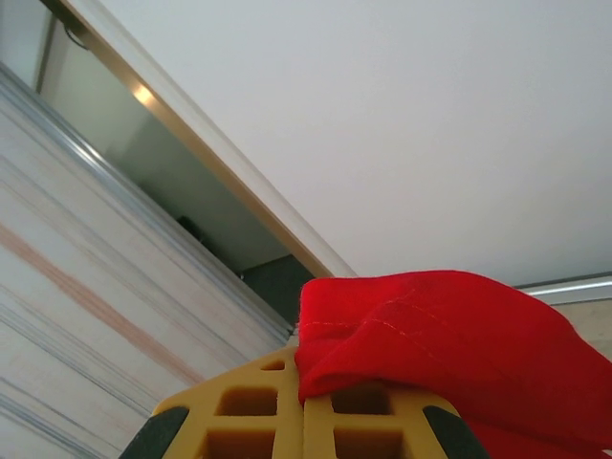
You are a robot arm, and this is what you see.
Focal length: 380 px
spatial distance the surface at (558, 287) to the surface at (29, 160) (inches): 41.3
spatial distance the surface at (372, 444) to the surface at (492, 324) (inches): 1.3
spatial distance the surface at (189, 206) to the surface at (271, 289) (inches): 45.4
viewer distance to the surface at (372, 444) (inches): 2.4
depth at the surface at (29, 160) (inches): 31.7
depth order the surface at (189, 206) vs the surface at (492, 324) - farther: surface at (189, 206)
